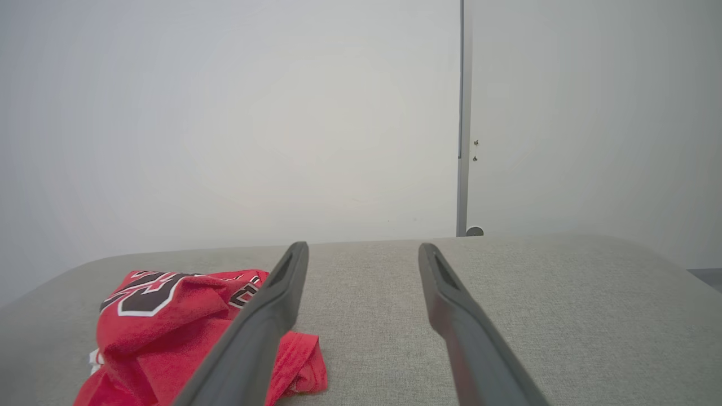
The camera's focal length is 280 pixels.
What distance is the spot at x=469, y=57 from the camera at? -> 553mm or so.
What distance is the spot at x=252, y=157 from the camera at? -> 662mm or so.
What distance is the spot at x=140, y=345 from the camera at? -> 170mm or so.
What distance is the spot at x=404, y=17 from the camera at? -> 516mm or so.
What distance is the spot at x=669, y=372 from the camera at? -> 209mm or so.
